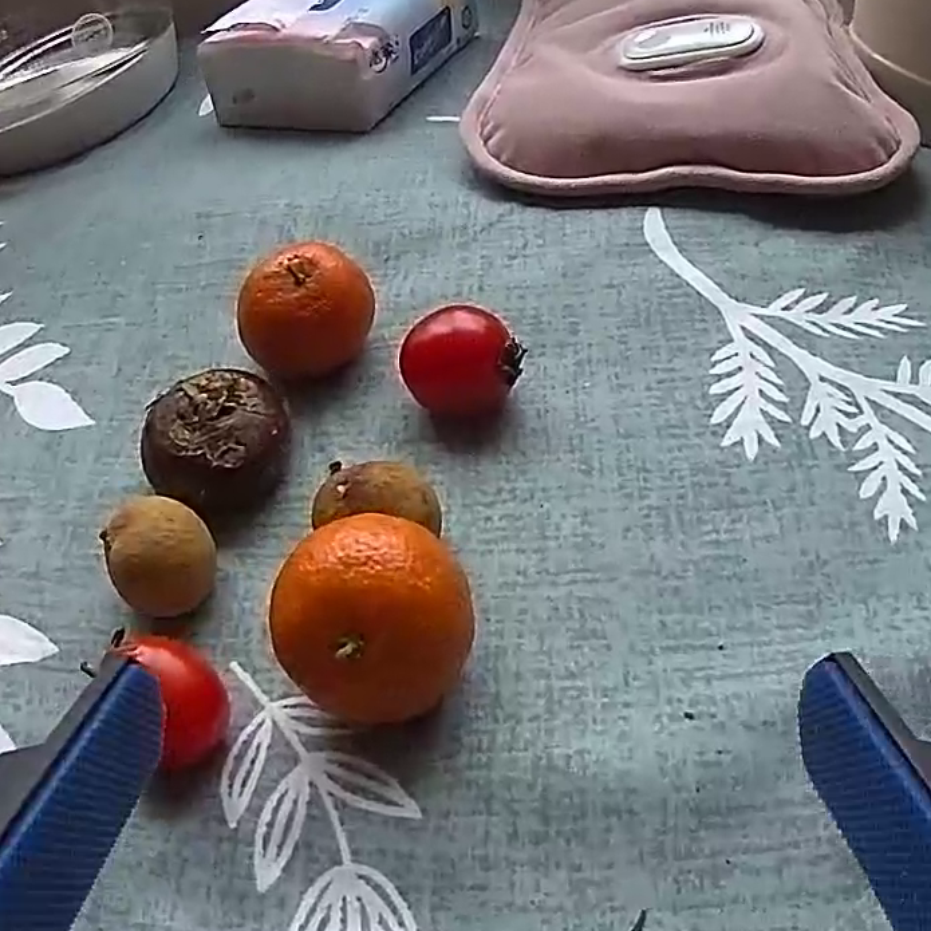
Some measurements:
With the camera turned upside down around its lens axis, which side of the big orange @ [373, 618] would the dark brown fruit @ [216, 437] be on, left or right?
Right
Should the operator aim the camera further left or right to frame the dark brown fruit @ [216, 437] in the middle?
Left
